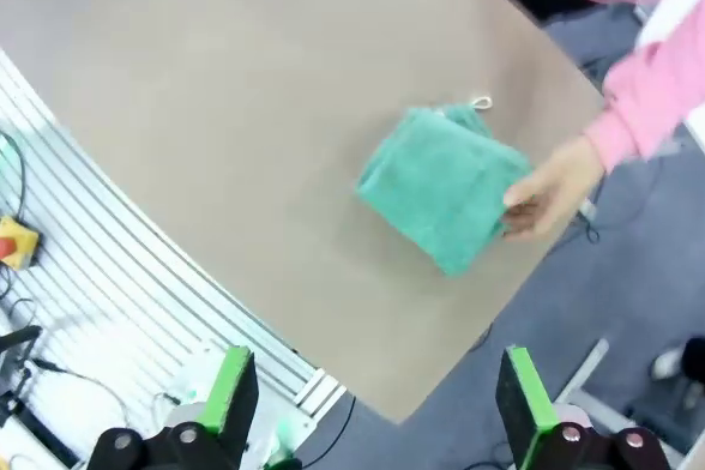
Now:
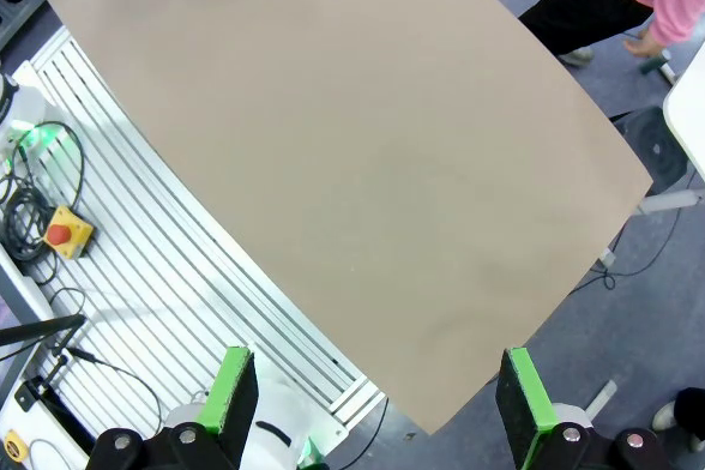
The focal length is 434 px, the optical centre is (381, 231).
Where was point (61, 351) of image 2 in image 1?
[24, 364]
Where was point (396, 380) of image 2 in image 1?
[354, 371]
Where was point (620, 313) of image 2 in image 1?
[606, 268]
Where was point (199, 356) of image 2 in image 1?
[157, 357]
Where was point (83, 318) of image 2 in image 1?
[39, 328]
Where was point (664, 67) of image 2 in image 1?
[636, 11]
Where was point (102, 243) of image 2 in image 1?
[51, 250]
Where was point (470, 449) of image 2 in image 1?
[461, 418]
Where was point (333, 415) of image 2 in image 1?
[299, 407]
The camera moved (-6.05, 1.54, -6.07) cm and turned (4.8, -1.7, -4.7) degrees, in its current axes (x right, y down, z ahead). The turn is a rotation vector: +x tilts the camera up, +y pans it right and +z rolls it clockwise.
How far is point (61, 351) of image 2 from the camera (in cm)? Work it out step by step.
Match in image 1: (24, 364)
Lens distortion: too large to triangulate
Depth: about 67.1 cm
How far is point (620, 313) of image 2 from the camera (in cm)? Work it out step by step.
Match in image 1: (606, 268)
Lens distortion: too large to triangulate
Depth: about 161.2 cm
